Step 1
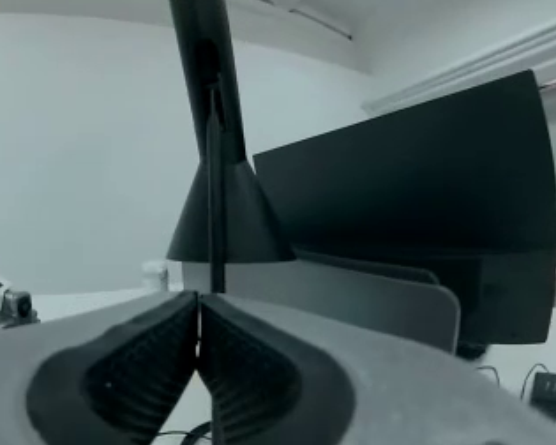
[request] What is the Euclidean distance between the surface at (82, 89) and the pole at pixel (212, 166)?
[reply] ~1.79 m.
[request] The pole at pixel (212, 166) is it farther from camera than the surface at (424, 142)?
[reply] No.
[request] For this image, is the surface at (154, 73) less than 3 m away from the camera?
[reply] Yes.
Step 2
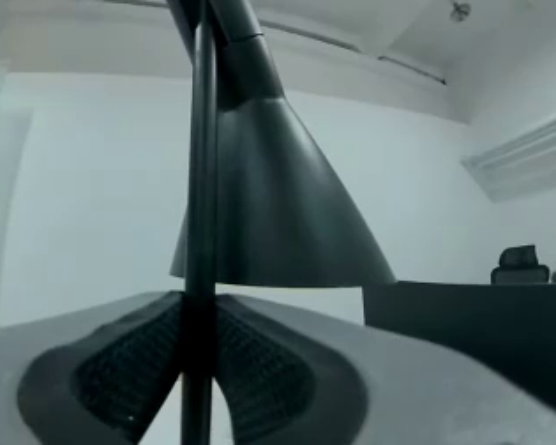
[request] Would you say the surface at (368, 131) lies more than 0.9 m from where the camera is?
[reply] Yes.
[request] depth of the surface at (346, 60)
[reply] ~2.58 m.
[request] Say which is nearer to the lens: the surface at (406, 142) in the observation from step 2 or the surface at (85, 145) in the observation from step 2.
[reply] The surface at (85, 145) in the observation from step 2.
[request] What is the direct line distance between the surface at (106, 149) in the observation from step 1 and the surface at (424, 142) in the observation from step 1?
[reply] ~1.67 m.
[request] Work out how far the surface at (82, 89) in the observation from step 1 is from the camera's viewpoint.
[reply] ~1.26 m.
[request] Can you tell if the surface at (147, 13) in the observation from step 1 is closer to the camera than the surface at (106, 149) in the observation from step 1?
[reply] No.
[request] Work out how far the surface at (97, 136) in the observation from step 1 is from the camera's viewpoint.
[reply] ~1.36 m.
